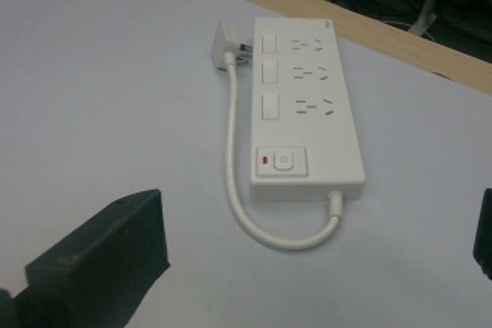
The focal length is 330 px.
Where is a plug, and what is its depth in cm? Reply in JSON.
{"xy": [227, 41], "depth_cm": 30.8}
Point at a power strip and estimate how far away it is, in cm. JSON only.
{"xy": [306, 146], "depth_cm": 25.3}
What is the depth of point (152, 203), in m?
0.084
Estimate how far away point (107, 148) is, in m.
0.272
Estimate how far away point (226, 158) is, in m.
0.262
